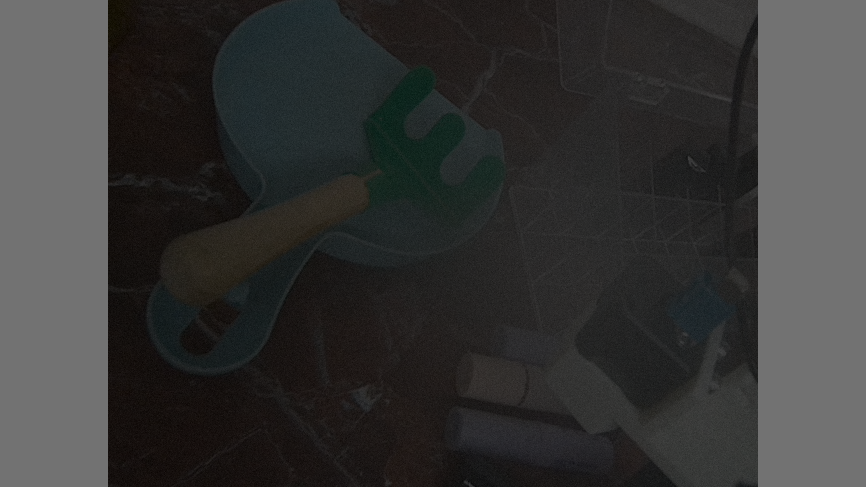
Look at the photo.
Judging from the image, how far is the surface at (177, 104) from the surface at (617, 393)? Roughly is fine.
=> 22 cm
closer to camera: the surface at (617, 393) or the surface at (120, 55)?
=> The surface at (617, 393)
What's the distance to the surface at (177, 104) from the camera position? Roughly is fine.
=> 28 cm
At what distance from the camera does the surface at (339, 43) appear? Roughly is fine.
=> 33 cm
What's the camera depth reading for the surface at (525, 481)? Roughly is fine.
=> 28 cm
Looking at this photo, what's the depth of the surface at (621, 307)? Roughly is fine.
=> 17 cm
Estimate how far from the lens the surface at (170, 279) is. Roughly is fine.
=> 20 cm
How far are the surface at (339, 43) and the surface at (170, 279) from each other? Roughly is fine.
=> 18 cm
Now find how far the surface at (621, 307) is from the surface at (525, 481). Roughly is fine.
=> 13 cm
